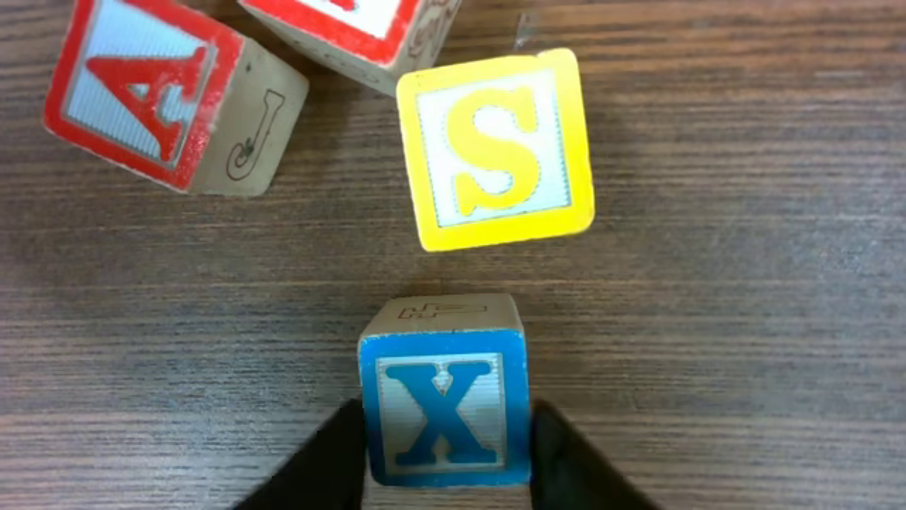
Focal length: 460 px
Query: what move, relative to the hand itself, reaches the red-lettered cube at 373,37
Result: left 1cm, up 7cm, forward 1cm
Query: Estimate the sideways and vertical offset of the red drawing at 159,72 from the gripper's line of sight.
Result: left 5cm, up 7cm
Query: How much further along its pointing direction must the tool tip go to reach the level of the red drawing at 159,72?
Result: 1cm
